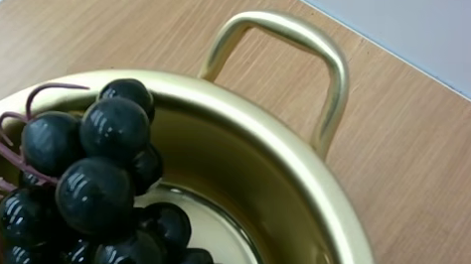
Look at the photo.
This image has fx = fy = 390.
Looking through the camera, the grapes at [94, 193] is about 10 cm away.
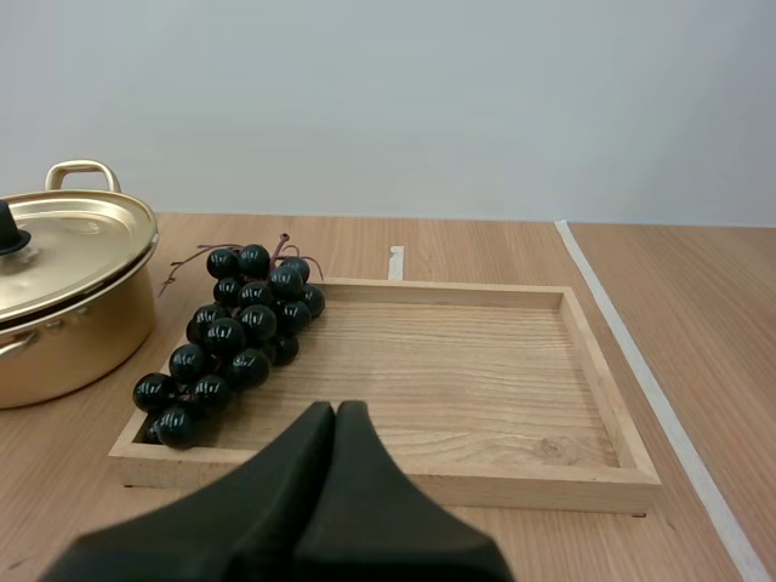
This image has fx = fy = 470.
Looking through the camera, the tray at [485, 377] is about 29 cm away.
